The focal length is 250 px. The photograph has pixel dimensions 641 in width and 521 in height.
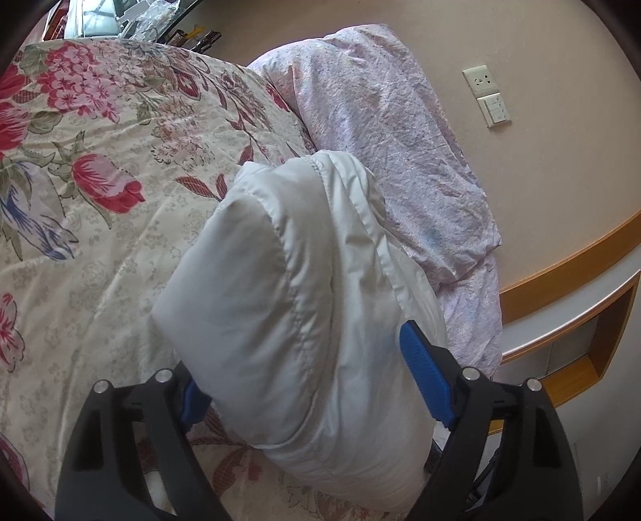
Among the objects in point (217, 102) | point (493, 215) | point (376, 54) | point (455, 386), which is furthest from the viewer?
point (493, 215)

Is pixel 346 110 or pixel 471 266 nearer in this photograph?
pixel 346 110

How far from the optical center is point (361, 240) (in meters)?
0.131

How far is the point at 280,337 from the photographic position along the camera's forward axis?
3.46 inches

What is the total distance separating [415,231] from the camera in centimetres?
47.1

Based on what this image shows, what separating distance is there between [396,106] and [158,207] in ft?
1.524

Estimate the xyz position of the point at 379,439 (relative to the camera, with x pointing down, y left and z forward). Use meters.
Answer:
(0.093, -0.032, 0.102)

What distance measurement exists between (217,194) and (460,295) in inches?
24.03

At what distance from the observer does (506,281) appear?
644 millimetres

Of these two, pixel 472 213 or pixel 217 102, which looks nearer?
pixel 217 102

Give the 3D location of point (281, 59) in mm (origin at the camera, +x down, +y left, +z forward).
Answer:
(-371, 70, 335)

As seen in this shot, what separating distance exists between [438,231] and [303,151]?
32.0 cm

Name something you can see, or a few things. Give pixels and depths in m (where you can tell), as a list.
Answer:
- folded white puffer jacket [289,296]: 0.092 m
- floral bedspread [100,192]
- wooden headboard ledge [568,273]

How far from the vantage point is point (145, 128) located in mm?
111

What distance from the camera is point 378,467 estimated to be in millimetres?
101

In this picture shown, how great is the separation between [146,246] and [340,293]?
0.101 meters

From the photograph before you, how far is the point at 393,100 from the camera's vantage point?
39.3 cm

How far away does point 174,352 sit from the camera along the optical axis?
0.098 m
